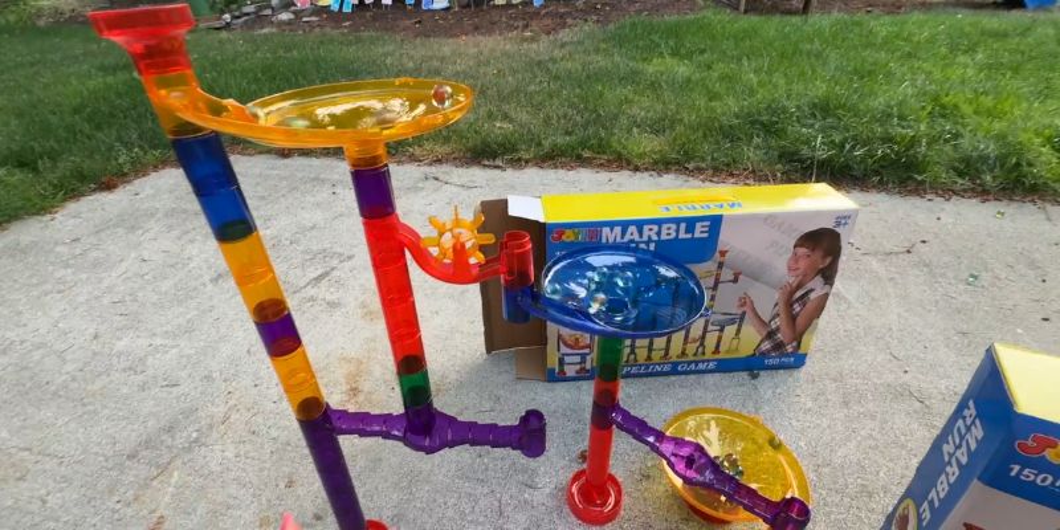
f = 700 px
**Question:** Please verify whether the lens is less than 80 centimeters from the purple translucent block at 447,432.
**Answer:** yep

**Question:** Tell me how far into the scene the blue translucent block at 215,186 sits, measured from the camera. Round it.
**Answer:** 41 centimeters

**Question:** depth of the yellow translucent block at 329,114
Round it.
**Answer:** 45 centimeters

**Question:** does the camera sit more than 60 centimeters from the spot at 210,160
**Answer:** nope

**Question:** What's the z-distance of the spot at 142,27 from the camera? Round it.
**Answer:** 35 centimeters

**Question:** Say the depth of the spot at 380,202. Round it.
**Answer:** 44 centimeters

